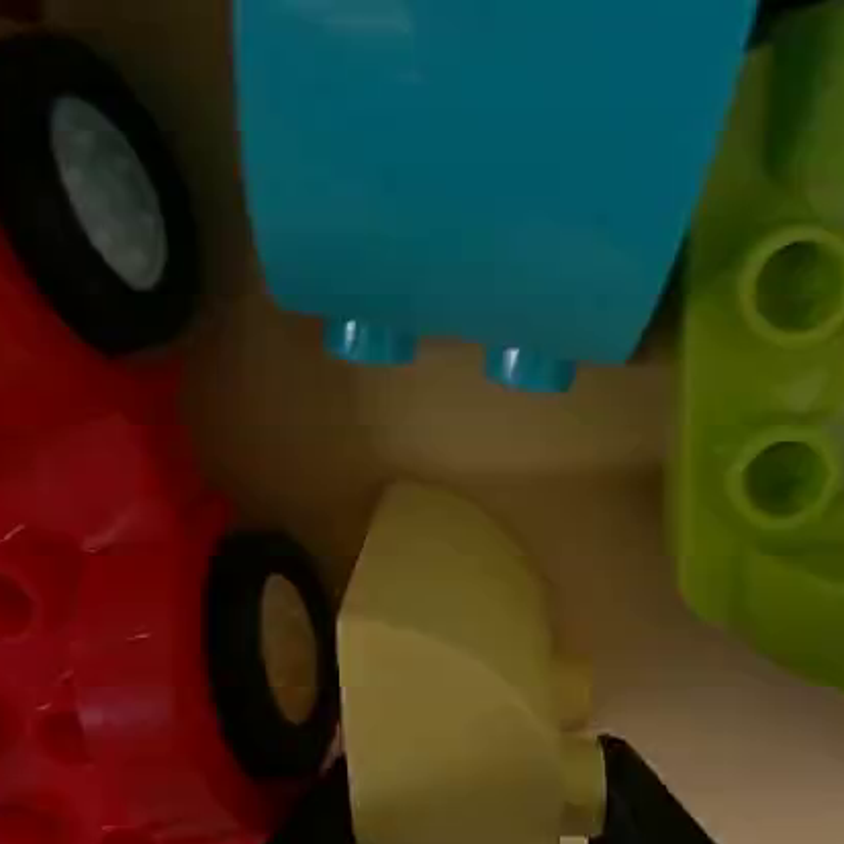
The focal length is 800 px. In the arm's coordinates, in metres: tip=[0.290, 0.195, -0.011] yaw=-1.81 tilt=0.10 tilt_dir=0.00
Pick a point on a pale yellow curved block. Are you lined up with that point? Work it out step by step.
Pale yellow curved block: at (452, 800)
Going straight down, the gripper lands at: (483, 787)
Error right in the image ≈ -0.003 m
Error up in the image ≈ 0.014 m
Image right, in the arm's axes = (cos(yaw), sin(yaw)) = (cos(-1.81), sin(-1.81)) = (-0.237, -0.972)
Image up, in the arm's axes = (-sin(yaw), cos(yaw)) = (0.972, -0.237)
Move = error right * image right + error up * image up = -0.003 * (-0.237, -0.972) + 0.014 * (0.972, -0.237) = (0.014, 0.000) m
Target = tip + move = (0.290, 0.195) + (0.014, 0.000) = (0.304, 0.195) m
Length of the move = sqrt(0.014^2 + 0.000^2) = 0.014 m
Lined up (within 0.02 m)? 0.014 < 0.02, so yes
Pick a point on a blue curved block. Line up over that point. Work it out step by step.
Blue curved block: at (483, 164)
Going straight down, the gripper lands at: (483, 787)
Error right in the image ≈ 0.001 m
Error up in the image ≈ 0.068 m
Image right, in the arm's axes = (cos(yaw), sin(yaw)) = (cos(-1.81), sin(-1.81)) = (-0.237, -0.972)
Image up, in the arm's axes = (-sin(yaw), cos(yaw)) = (0.972, -0.237)
Move = error right * image right + error up * image up = 0.001 * (-0.237, -0.972) + 0.068 * (0.972, -0.237) = (0.066, -0.017) m
Target = tip + move = (0.290, 0.195) + (0.066, -0.017) = (0.356, 0.178) m
Length of the move = sqrt(0.066^2 + (-0.017)^2) = 0.068 m
Lined up to begin with (within 0.02 m)? 0.068 >= 0.02, so no
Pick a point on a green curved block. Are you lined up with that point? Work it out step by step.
Green curved block: at (789, 581)
Going straight down, the gripper lands at: (483, 787)
Error right in the image ≈ 0.027 m
Error up in the image ≈ 0.034 m
Image right, in the arm's axes = (cos(yaw), sin(yaw)) = (cos(-1.81), sin(-1.81)) = (-0.237, -0.972)
Image up, in the arm's axes = (-sin(yaw), cos(yaw)) = (0.972, -0.237)
Move = error right * image right + error up * image up = 0.027 * (-0.237, -0.972) + 0.034 * (0.972, -0.237) = (0.027, -0.034) m
Target = tip + move = (0.290, 0.195) + (0.027, -0.034) = (0.317, 0.161) m
Length of the move = sqrt(0.027^2 + (-0.034)^2) = 0.043 m
Lined up (within 0.02 m)? 0.043 >= 0.02, so no
